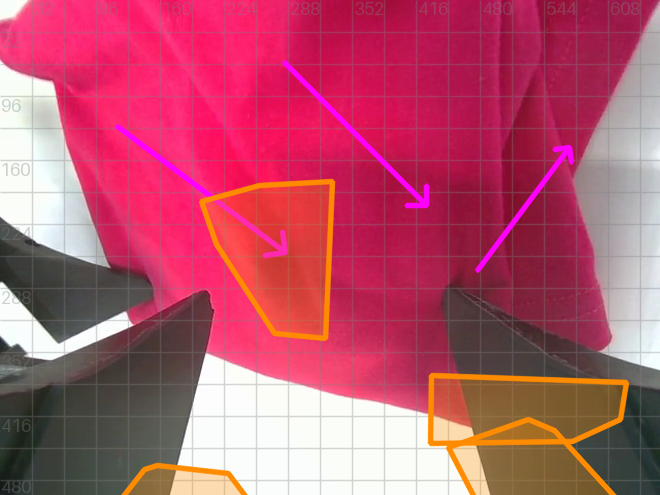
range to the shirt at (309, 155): 6.3 inches
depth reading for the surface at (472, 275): 5.8 inches
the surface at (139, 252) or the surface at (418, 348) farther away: the surface at (139, 252)
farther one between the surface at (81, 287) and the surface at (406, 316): the surface at (81, 287)
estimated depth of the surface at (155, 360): 4.0 inches
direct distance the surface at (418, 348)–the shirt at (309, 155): 3.6 inches
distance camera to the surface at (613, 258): 5.1 inches
